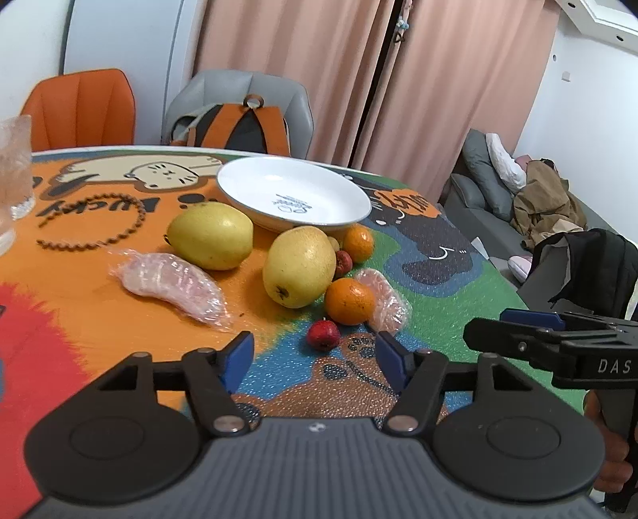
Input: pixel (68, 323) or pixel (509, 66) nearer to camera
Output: Pixel (68, 323)
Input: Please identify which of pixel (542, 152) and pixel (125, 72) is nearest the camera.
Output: Pixel (125, 72)
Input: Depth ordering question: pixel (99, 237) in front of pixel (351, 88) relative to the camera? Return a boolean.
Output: True
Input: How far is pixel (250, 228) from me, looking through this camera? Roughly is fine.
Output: ~259 millimeters
